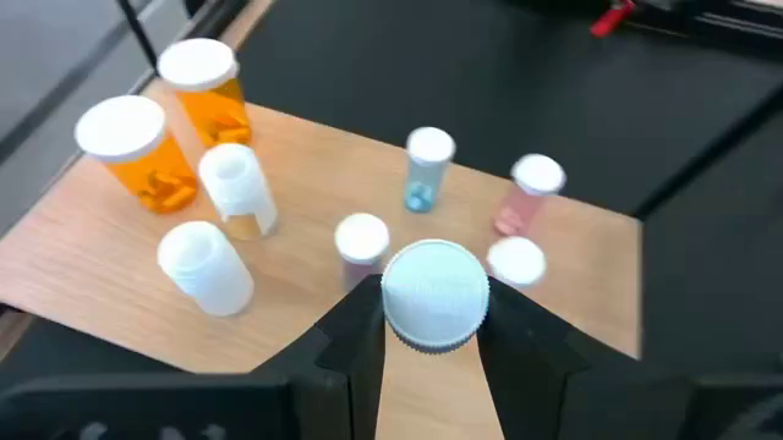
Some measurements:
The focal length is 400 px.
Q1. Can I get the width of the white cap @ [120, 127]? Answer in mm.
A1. 47 mm.

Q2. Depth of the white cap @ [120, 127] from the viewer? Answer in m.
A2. 0.216 m.

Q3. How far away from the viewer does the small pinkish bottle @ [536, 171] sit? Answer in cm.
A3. 22.8 cm.

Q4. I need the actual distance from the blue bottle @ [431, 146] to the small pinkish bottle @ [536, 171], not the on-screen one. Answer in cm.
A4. 6.2 cm.

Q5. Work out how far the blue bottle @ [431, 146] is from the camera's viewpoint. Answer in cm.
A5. 23.1 cm.

